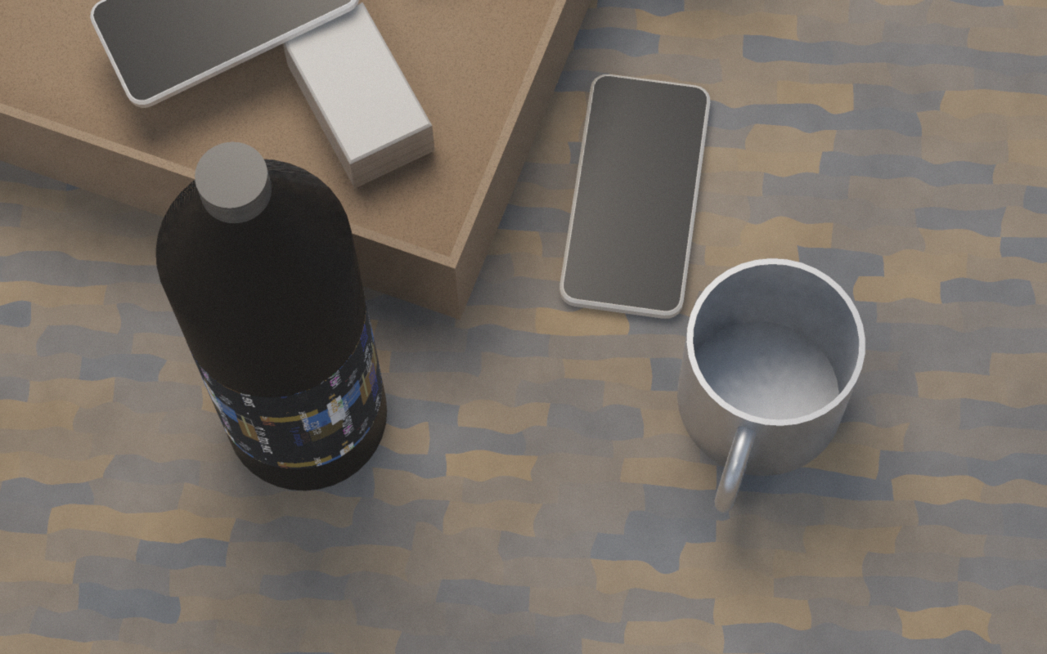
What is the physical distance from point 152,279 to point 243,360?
252mm

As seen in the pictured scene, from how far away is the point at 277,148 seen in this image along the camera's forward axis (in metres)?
1.264

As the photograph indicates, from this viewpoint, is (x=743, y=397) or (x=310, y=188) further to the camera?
(x=743, y=397)

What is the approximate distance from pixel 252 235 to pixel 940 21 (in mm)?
520

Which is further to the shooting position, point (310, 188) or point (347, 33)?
point (347, 33)

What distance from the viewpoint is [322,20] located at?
1244 millimetres

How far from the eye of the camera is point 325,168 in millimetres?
1259

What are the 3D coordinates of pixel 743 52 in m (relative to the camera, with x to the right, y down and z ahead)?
(0.127, -0.159, 1.286)

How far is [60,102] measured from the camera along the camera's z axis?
4.183 feet

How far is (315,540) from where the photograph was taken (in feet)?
3.889

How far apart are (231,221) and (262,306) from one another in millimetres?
52

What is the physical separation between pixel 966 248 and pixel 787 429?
19.1 cm

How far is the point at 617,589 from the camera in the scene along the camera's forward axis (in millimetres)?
1175

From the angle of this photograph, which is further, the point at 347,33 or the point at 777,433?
the point at 347,33

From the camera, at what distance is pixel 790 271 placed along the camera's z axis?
1152 mm

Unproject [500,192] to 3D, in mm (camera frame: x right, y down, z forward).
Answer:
(-13, -74, 1216)

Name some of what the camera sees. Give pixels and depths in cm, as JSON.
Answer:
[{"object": "mug", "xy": [768, 369], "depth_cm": 121.3}, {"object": "bottle", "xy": [275, 316], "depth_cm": 97.1}]

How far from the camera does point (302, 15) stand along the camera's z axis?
4.078 feet
